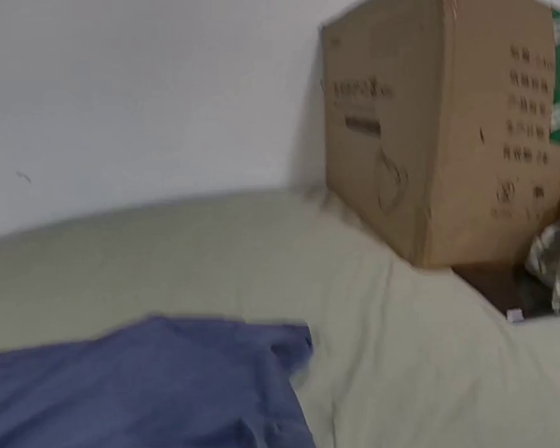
Is point [142, 72] nearer to the point the photo was taken from than point [355, 69]? (Y/N)
N

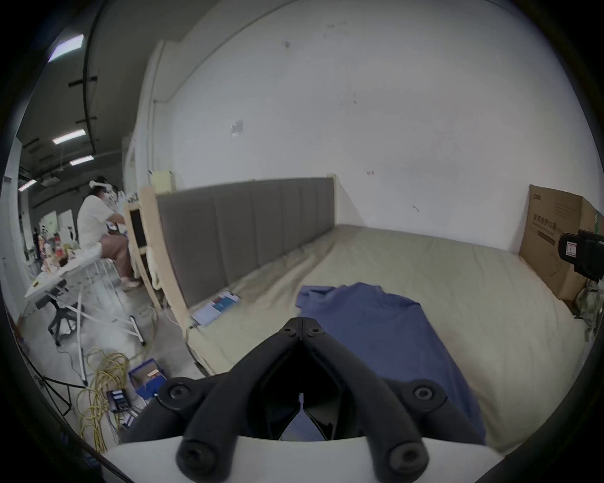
Is point [301, 141] nearer to the point the photo was taken from than point [196, 224]? (Y/N)
N

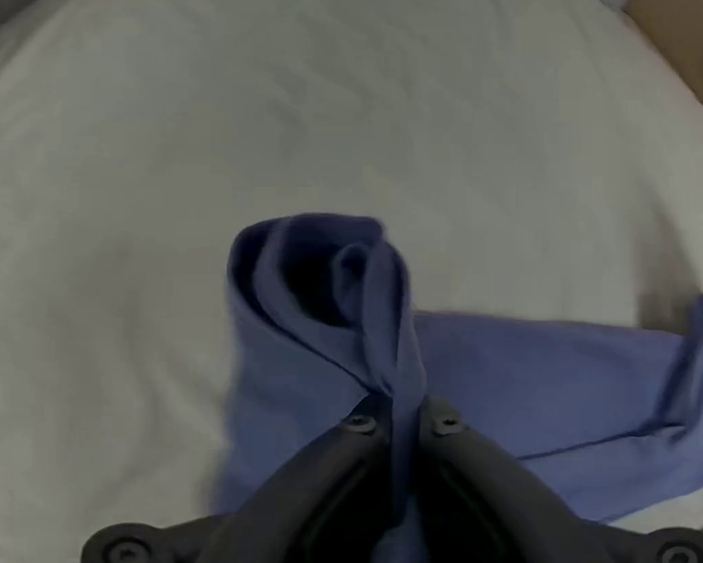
Is point [567, 320] nearer to the point the photo was taken from than point [465, 121]? (Y/N)
Y

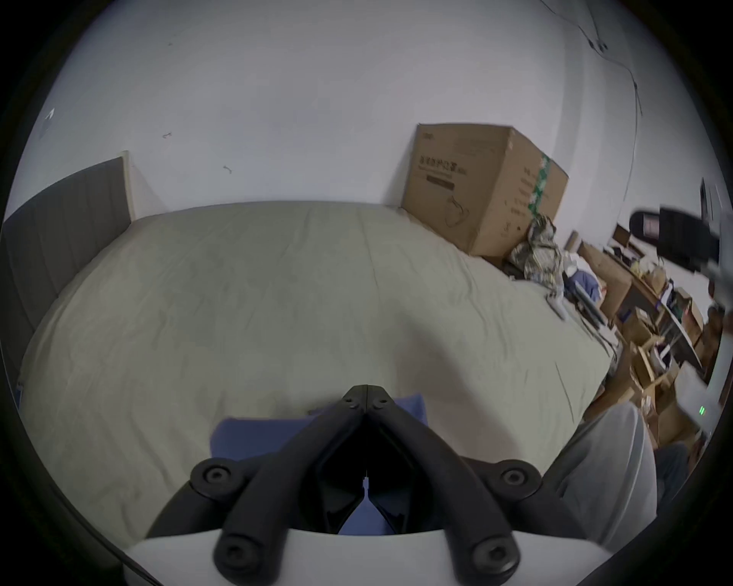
Is point [228, 221] nearer to the point the photo was taken from than point [426, 312]? (Y/N)
N

